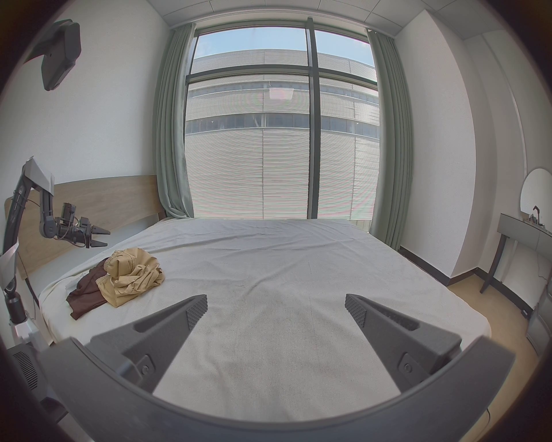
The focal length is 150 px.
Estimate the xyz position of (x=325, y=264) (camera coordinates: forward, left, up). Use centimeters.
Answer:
(66.4, -23.4, -20.4)

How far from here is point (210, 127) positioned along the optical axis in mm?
1339

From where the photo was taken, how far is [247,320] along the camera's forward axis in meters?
0.381

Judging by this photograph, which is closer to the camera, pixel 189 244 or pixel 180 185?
pixel 189 244

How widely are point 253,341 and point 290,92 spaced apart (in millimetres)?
1955

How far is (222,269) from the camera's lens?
0.621 meters

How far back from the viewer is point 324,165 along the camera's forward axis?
1.407 meters

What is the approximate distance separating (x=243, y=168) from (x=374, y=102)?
1686mm

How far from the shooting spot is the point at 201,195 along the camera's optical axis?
4.976 feet

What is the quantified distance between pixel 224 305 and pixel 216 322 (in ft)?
0.222

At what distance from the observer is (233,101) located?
4.208 ft

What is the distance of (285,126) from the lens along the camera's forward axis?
54.38 inches

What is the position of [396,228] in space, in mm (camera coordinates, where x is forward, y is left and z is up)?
(1400, -1364, -76)

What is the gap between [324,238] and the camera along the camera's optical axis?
0.968 m

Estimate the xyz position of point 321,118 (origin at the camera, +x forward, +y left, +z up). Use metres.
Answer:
(1.286, -0.463, 1.035)

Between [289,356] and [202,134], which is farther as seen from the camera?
[202,134]

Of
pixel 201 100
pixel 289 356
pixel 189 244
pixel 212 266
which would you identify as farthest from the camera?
pixel 201 100

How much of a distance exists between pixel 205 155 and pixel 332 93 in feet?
4.952

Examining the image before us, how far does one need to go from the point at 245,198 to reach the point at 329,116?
1.236m

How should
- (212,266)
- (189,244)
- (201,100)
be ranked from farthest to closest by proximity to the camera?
(201,100), (189,244), (212,266)

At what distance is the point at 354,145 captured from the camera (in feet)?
4.407

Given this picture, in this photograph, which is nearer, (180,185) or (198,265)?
(198,265)

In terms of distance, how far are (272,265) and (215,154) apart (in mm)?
1325
